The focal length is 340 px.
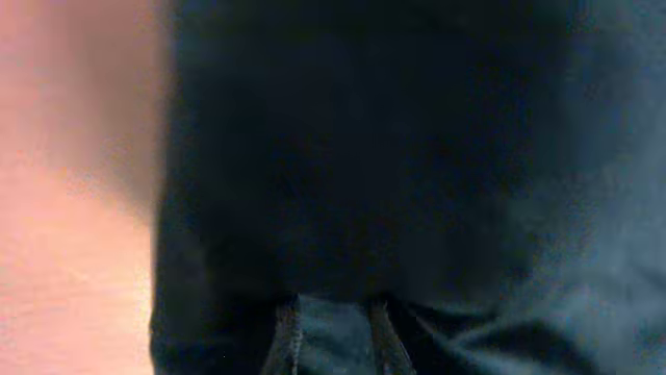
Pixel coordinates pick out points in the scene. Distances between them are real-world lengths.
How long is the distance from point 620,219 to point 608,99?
4.3 centimetres

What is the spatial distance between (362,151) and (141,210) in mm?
61

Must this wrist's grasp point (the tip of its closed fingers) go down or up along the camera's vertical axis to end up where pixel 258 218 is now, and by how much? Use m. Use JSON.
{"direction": "up", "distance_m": 0.026}

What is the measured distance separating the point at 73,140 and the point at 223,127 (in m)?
0.044

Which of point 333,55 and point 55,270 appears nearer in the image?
point 333,55

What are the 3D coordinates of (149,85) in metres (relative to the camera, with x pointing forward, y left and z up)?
(0.080, 0.044, 0.024)

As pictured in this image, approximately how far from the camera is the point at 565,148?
92 mm

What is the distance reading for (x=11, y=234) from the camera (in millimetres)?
101

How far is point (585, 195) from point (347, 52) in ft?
0.272

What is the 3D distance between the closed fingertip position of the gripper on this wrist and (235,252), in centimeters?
3.1

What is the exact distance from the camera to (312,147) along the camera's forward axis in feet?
0.282

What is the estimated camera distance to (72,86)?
0.087 meters

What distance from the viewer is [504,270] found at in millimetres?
107

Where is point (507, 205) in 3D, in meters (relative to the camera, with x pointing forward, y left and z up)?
(0.099, -0.050, -0.005)

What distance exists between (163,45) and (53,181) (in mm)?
53

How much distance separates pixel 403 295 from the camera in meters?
0.105

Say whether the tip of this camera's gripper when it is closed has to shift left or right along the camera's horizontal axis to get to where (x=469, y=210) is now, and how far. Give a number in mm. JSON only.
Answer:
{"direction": "right", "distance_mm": 40}

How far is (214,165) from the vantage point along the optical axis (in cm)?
8.5

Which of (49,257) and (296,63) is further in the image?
(49,257)

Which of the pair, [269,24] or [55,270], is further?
[55,270]

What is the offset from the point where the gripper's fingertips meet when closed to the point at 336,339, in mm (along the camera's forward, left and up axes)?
(13, -1, -15)

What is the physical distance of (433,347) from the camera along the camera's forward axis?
0.204 ft

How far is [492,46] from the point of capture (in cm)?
8.0

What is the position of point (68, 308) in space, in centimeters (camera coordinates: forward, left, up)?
(10.6, 8.5, -3.8)

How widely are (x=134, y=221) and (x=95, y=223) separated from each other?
0.045ft
